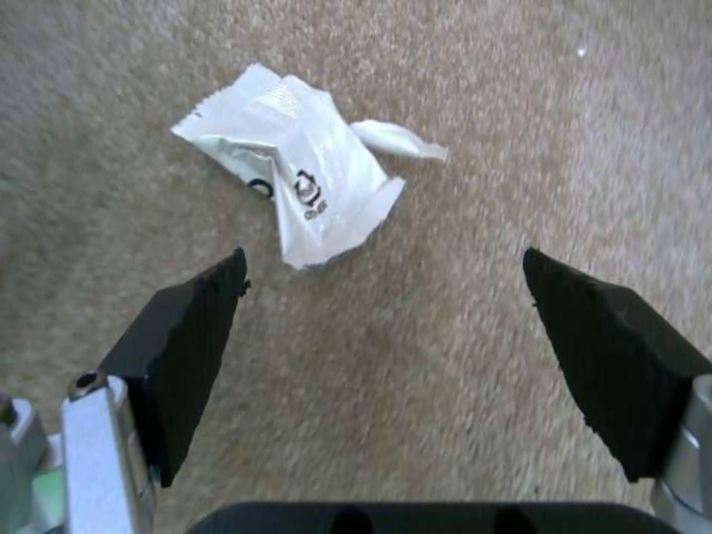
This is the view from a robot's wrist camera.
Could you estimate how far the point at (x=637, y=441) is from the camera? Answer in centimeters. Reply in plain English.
That's 8.3 centimetres.
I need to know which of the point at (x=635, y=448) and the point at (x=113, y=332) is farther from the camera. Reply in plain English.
The point at (x=113, y=332) is farther.
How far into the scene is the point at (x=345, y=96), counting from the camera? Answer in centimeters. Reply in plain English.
Roughly 19.2 centimetres from the viewpoint.
